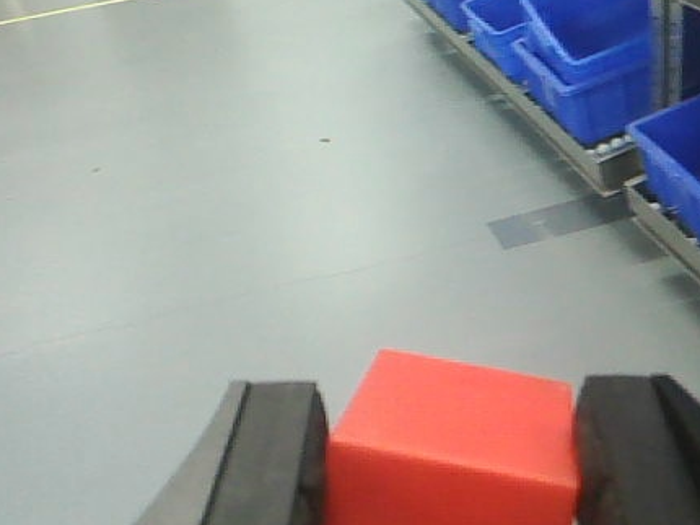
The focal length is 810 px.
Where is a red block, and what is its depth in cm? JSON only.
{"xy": [455, 478], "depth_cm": 10.8}
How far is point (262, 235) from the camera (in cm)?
208.0
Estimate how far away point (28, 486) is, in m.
1.46
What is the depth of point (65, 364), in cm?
173.7
